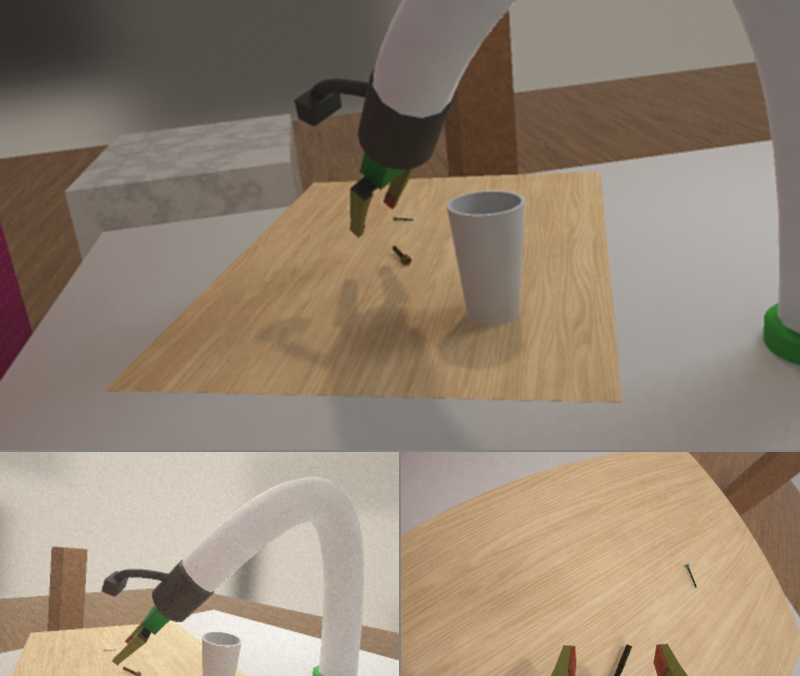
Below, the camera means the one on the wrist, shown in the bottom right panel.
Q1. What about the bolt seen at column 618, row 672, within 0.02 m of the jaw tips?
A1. No.

